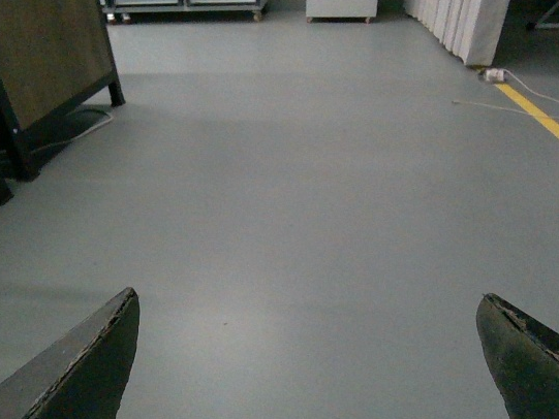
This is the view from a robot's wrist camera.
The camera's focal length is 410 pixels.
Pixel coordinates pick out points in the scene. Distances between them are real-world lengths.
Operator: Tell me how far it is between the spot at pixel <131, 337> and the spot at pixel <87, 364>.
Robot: 1.8 centimeters
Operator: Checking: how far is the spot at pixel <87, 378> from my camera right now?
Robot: 7.4 centimeters
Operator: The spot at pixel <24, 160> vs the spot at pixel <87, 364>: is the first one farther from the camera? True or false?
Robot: true
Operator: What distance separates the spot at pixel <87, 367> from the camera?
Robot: 7.4 centimeters
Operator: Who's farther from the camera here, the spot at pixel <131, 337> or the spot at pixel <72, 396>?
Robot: the spot at pixel <131, 337>
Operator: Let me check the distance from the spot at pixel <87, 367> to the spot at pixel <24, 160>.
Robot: 131.7 centimeters
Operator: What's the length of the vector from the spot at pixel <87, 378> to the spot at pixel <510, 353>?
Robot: 8.5 centimeters
